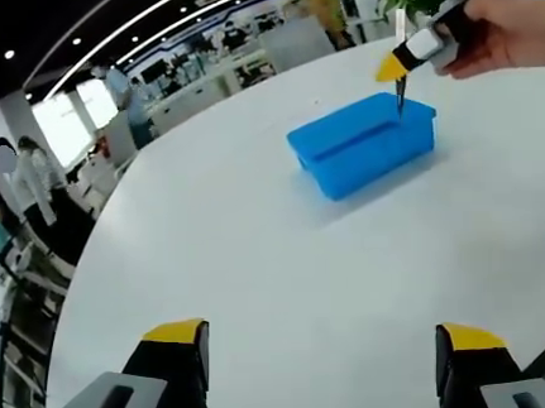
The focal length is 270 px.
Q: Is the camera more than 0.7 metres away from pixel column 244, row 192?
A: Nope
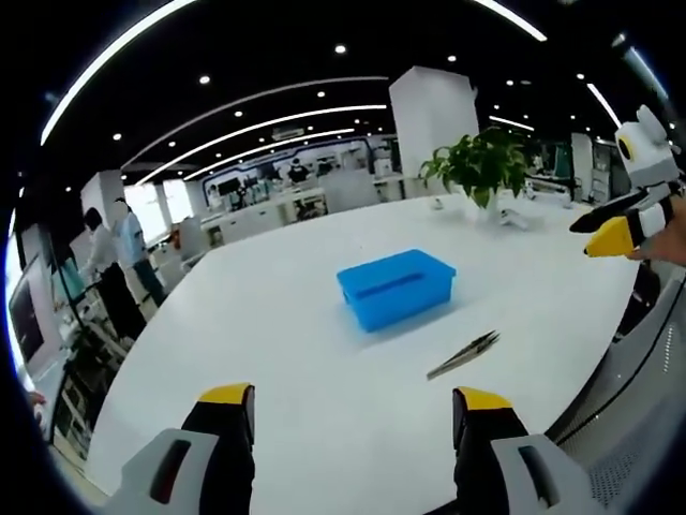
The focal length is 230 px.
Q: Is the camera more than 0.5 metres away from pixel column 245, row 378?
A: Nope
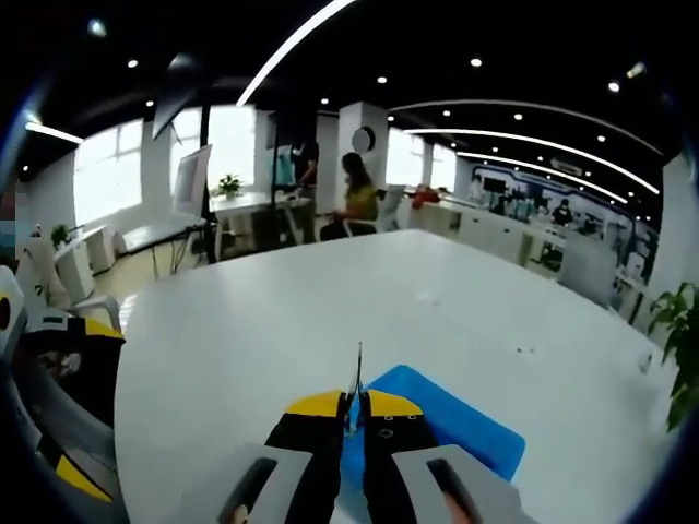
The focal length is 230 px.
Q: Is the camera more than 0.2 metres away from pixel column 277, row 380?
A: Yep
